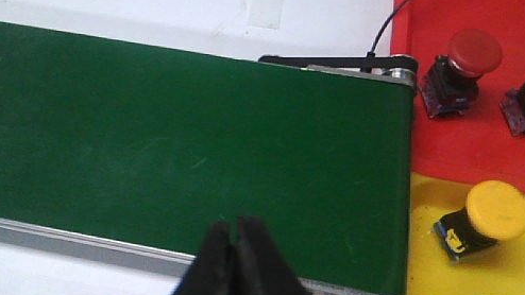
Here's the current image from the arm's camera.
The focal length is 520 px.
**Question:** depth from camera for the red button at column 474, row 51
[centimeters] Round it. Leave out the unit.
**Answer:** 37

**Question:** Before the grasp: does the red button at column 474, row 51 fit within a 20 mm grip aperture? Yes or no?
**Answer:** No

